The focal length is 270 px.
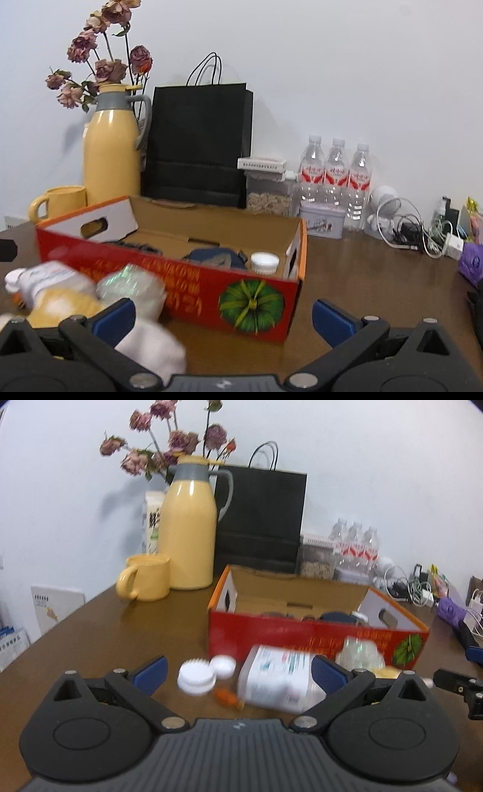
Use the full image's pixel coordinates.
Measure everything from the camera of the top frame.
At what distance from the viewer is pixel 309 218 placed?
1.922 feet

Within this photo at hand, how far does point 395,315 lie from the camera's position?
28.3 centimetres

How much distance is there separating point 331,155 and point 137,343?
2.072 feet

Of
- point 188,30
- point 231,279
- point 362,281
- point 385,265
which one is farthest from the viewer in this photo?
point 188,30

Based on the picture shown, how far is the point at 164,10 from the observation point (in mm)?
707

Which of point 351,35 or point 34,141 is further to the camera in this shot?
point 34,141

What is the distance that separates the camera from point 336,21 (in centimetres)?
61.7

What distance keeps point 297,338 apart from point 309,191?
1.524 ft

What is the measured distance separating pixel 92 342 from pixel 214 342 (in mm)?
184

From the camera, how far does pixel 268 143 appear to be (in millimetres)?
716

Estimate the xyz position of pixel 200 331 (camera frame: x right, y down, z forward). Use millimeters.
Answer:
(-38, 128, 234)

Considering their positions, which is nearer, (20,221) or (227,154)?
(227,154)

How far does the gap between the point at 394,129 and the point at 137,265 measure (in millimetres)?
693

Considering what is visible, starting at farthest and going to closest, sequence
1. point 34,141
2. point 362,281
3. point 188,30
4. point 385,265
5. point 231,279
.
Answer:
point 34,141
point 188,30
point 385,265
point 362,281
point 231,279

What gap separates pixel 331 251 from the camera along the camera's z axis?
49.5 centimetres

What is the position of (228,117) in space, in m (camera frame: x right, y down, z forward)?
(-0.029, -0.184, 0.613)

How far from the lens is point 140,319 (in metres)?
0.17

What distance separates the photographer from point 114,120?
53.8cm

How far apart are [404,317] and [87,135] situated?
68.1 cm

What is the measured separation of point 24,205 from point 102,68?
0.85 metres

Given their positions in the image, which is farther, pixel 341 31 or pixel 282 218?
pixel 341 31

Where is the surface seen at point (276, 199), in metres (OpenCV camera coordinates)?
(0.077, 0.007, 0.602)

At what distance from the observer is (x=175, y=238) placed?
0.48 meters
